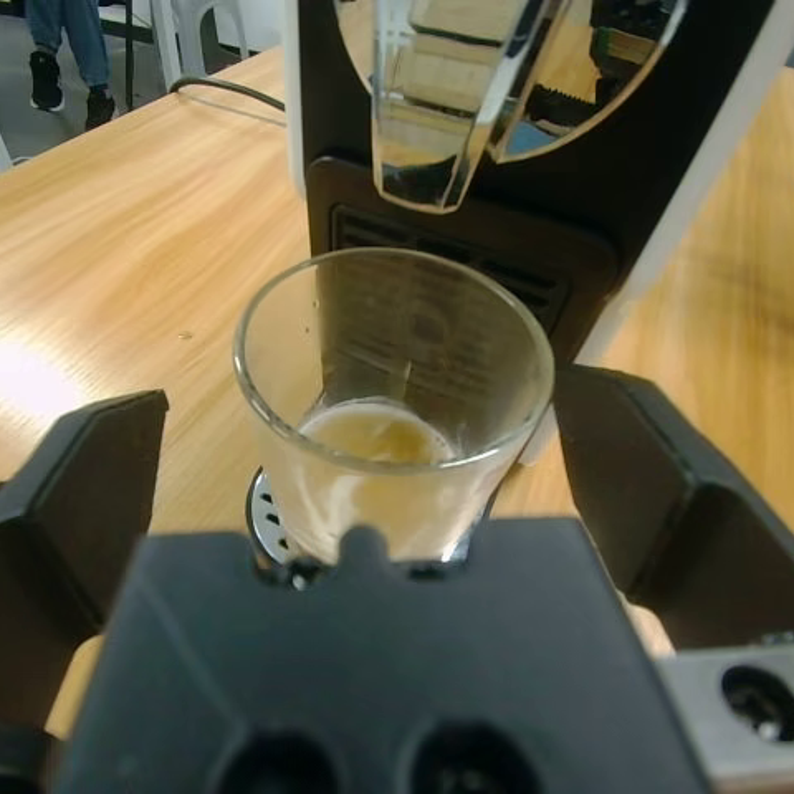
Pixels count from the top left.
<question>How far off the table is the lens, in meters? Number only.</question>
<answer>0.183</answer>
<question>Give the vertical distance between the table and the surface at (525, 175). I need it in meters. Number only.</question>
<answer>0.131</answer>
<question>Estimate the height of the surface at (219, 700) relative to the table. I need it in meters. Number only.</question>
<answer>0.133</answer>
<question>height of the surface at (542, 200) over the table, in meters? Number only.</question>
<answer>0.126</answer>
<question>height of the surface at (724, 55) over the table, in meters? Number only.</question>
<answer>0.159</answer>
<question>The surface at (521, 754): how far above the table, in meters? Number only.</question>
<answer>0.136</answer>
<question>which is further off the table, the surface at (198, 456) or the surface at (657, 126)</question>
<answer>surface at (657, 126)</answer>
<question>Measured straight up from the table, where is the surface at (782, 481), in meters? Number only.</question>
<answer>0.000</answer>
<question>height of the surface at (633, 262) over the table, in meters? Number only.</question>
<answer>0.118</answer>
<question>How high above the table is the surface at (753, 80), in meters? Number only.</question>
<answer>0.156</answer>
